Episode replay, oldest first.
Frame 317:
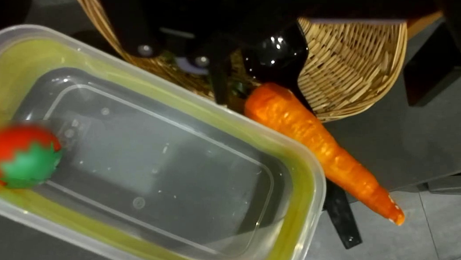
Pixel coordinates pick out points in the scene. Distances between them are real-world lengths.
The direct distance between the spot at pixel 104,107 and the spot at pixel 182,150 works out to 8.2 cm.
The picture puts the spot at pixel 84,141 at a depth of 30.5 cm.
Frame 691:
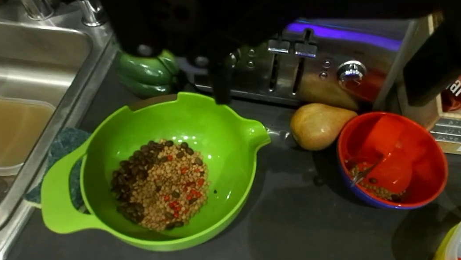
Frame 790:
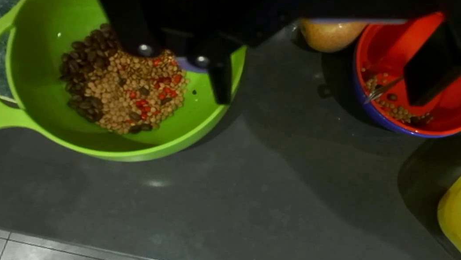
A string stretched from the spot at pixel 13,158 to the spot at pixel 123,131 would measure 11.3 cm.
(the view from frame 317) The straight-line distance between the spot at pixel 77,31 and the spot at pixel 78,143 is 11.2 cm.
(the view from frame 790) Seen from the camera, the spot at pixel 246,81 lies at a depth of 34.3 cm.
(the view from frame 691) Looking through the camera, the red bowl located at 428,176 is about 36.3 cm away.
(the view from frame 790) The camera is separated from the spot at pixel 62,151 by 32.8 cm.
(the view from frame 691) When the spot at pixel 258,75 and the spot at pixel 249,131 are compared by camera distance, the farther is the spot at pixel 258,75.
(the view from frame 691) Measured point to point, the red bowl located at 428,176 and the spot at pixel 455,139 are 7.5 cm apart.
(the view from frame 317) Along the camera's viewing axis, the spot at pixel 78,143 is 30.4 cm out.
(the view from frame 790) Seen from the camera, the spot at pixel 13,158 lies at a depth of 32.9 cm.
